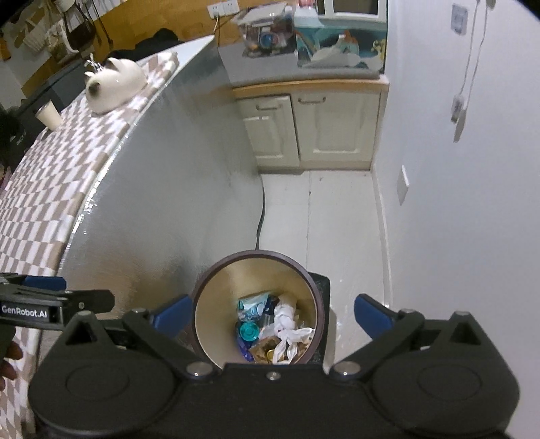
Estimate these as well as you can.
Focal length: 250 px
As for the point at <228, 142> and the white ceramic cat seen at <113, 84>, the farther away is the point at <228, 142>.
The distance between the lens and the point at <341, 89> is 78.8 cm.
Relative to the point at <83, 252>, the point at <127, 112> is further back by 12.5 cm.
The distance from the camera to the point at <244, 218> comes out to 91.8 cm.
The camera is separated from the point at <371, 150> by 104.9 cm.
